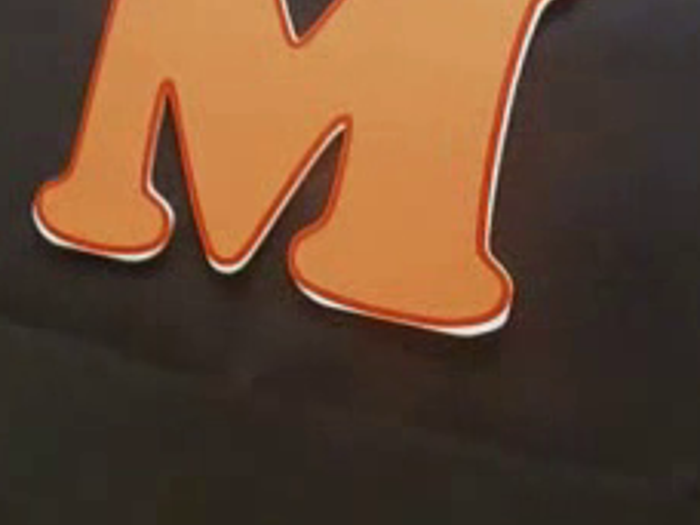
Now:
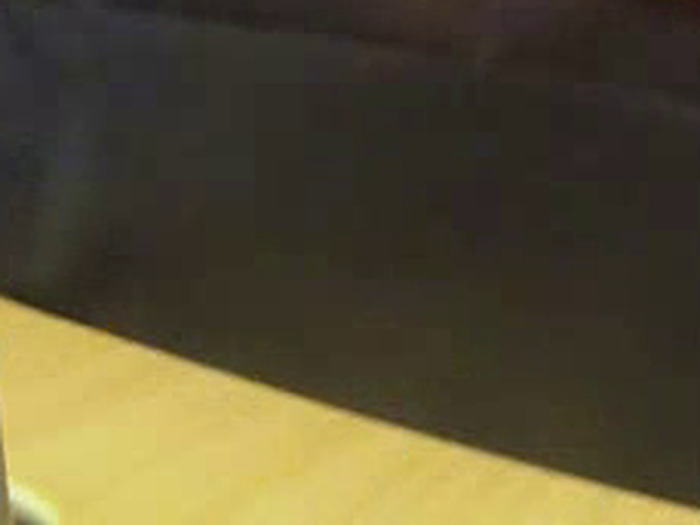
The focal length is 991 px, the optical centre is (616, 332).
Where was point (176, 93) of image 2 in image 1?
out of view
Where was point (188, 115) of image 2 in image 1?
out of view
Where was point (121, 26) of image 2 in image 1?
out of view
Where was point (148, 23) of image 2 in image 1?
out of view
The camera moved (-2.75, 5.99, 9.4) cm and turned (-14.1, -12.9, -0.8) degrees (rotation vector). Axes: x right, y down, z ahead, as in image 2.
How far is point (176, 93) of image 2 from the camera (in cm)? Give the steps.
Match in image 1: out of view, so can't triangulate
Depth ≈ 67.7 cm
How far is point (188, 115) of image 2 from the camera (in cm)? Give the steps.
Match in image 1: out of view, so can't triangulate
Depth ≈ 68.2 cm
